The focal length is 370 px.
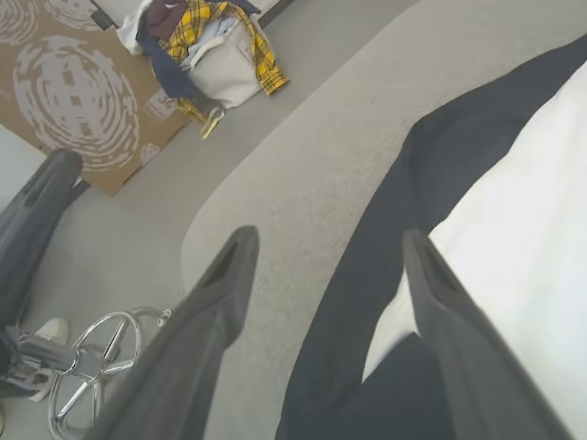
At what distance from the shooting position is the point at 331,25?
57.54 inches

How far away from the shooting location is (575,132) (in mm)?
233

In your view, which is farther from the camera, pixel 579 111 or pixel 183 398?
pixel 579 111

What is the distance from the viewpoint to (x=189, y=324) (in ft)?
0.252

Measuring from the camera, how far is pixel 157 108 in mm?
1579

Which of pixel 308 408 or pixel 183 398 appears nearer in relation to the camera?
pixel 183 398

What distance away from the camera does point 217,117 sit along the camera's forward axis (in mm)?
1544

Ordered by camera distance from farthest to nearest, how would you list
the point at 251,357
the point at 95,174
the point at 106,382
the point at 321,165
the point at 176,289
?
1. the point at 95,174
2. the point at 176,289
3. the point at 106,382
4. the point at 321,165
5. the point at 251,357

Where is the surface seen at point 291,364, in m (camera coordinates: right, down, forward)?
(-0.001, 0.109, 0.282)

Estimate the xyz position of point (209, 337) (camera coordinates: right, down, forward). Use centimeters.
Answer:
(-1.7, 2.4, 7.6)

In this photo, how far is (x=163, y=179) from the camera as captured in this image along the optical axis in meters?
1.514

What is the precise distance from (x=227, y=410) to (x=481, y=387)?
0.953ft

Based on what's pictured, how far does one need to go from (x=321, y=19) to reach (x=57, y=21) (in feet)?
3.284

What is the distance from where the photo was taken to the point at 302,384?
25.6 cm

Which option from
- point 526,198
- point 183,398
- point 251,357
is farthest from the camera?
point 251,357

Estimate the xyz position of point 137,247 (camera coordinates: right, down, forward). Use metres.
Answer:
(-0.544, 0.095, 1.328)

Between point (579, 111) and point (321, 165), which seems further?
point (321, 165)

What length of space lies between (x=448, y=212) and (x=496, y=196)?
0.109 ft

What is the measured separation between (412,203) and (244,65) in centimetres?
129.4

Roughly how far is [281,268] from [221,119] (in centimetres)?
131.7

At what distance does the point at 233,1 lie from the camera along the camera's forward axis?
1.325m

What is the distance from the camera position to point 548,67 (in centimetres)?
27.6

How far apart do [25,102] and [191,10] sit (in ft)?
2.304
